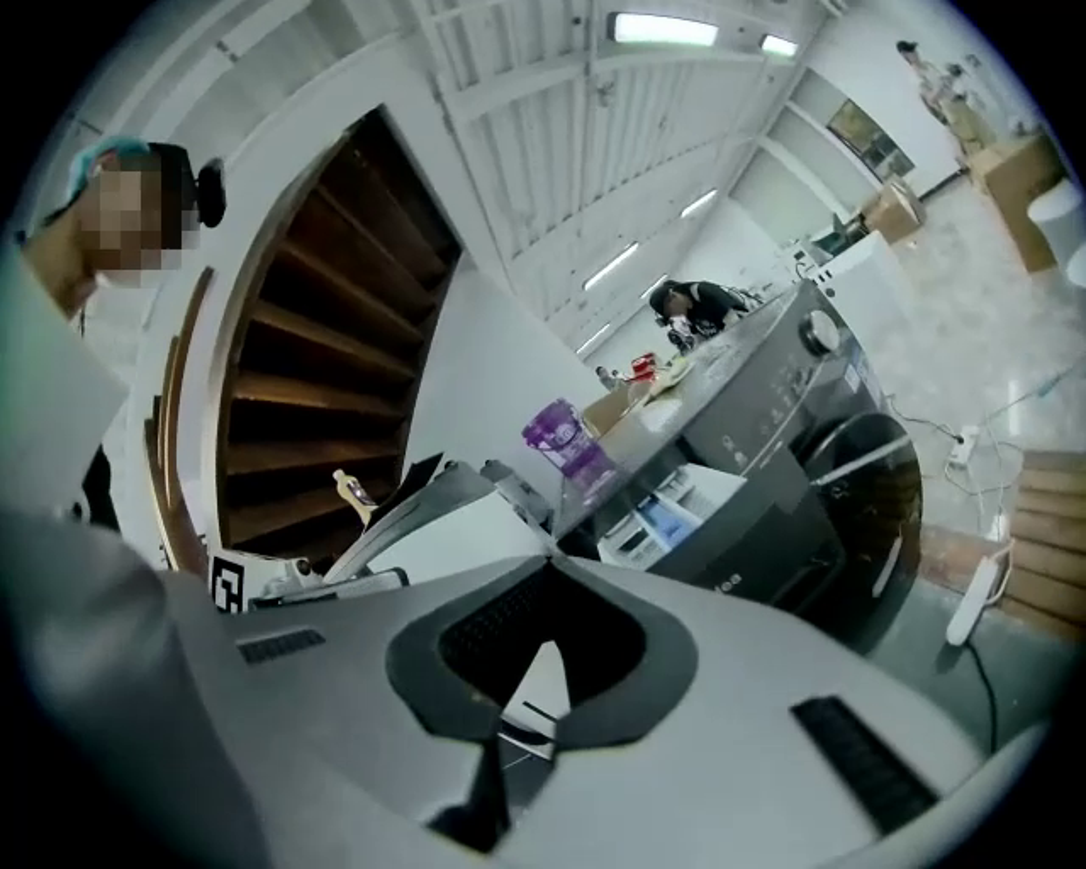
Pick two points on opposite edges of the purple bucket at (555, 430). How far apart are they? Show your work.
Actual span ≈ 12.8 cm
Opposite edges: (554, 464), (587, 431)
Span in the image = √((587 − 554)² + (464 − 431)²) = 47 px
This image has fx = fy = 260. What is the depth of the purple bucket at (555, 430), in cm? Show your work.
Depth = focal length × actual span ÷ span in the image = 260 × 12.8 ÷ 47 = 70.8 cm
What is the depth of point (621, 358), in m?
5.255
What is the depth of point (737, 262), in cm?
405.5
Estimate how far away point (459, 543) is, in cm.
47.0
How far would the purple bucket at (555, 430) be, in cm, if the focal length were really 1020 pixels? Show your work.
Depth = focal length × actual span ÷ span in the image = 1020 × 12.8 ÷ 47 = 277.8 cm
